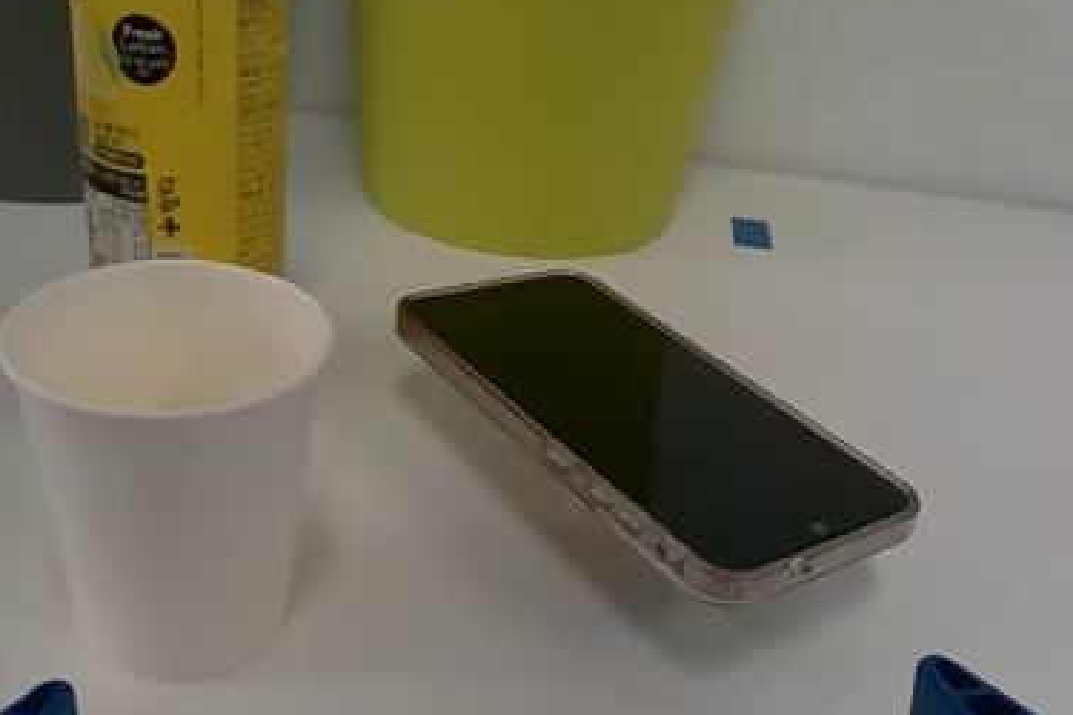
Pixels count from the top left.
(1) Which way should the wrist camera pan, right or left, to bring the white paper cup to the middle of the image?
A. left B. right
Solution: A
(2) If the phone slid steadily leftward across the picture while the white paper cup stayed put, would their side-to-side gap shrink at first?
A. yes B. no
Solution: A
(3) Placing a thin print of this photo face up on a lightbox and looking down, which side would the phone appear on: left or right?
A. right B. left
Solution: A
